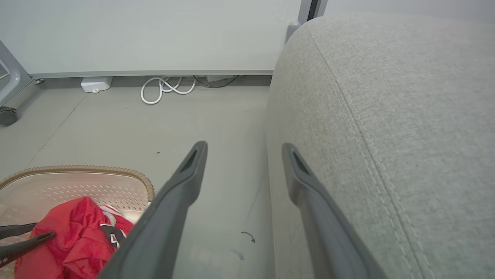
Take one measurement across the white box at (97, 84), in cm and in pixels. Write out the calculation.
True size ≈ 9.8 cm
Edges: (81, 85), (110, 84)
Size in pixels = √((110 − 81)² + (85 − 84)²) = 29 px
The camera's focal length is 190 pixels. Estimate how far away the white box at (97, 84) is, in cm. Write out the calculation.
Distance = focal length × true size ÷ size in pixels = 190 × 9.8 ÷ 29 = 64.2 cm
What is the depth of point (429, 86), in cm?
14.5
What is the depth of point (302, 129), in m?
0.199
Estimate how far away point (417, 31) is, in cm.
21.2
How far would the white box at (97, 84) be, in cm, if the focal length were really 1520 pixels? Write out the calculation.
Distance = focal length × true size ÷ size in pixels = 1520 × 9.8 ÷ 29 = 513.7 cm
